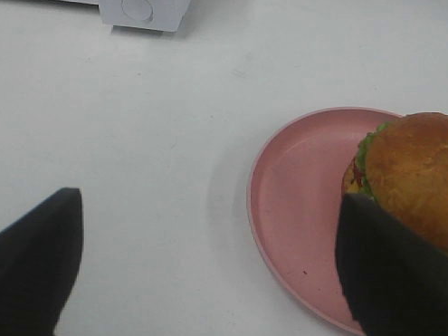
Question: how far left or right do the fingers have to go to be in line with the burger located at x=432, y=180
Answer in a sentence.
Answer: The left/right displacement of the burger located at x=432, y=180 relative to the tool tip is 152 mm to the right.

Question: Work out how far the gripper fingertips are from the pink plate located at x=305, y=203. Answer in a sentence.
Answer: From the fingertips, the distance to the pink plate located at x=305, y=203 comes to 290 mm.

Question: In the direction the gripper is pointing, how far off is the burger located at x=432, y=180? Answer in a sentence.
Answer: Ignoring sideways offset, the burger located at x=432, y=180 is ahead of the fingertips along the tool axis by 169 mm.

